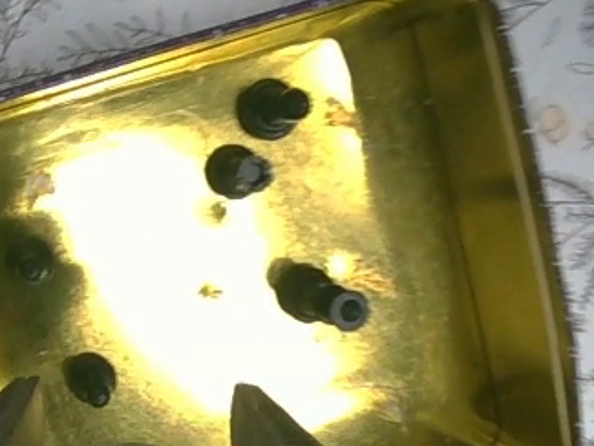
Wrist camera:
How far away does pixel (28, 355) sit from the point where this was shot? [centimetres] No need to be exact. 24 cm
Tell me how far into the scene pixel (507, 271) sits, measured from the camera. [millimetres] 271 mm
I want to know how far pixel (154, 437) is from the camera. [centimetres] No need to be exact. 26 cm
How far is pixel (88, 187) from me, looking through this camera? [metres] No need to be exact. 0.25 m
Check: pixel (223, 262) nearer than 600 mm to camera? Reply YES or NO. YES
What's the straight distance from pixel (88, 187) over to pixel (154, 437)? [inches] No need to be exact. 3 in
